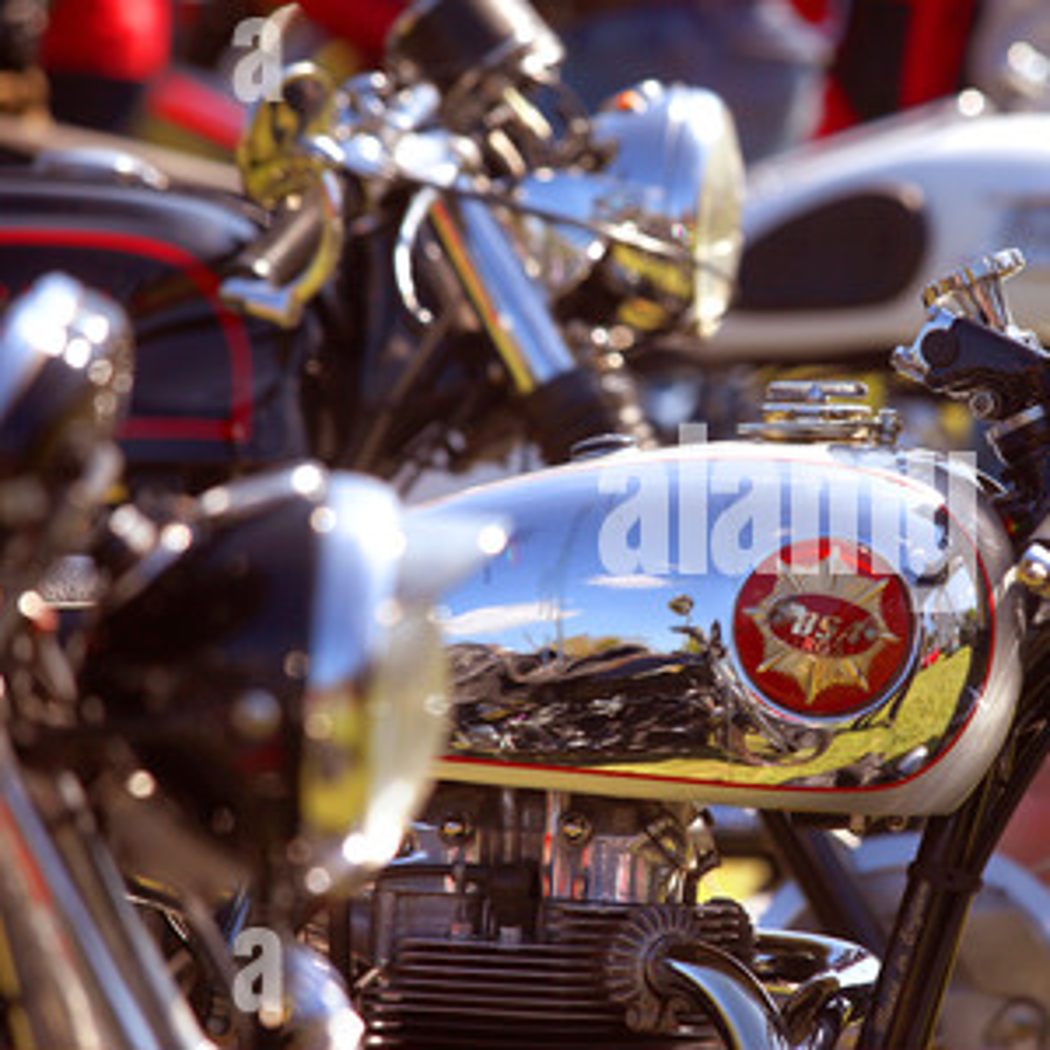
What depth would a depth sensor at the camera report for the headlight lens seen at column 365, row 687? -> around 5.2 ft
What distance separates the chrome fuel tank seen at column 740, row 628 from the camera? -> around 6.2 ft
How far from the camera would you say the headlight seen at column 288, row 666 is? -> around 5.2 ft
